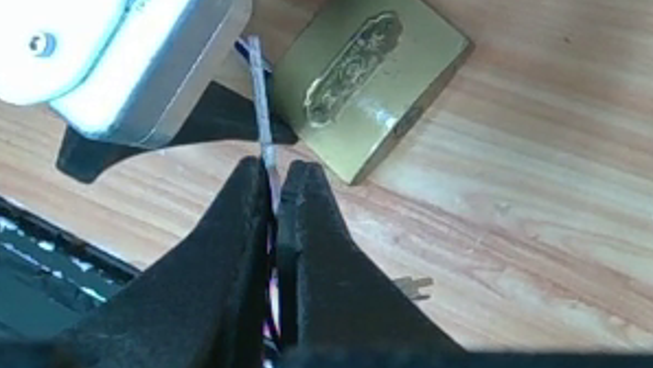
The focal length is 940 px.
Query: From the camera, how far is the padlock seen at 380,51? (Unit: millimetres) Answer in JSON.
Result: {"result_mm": 332}
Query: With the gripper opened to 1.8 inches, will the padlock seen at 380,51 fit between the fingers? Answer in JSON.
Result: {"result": false}
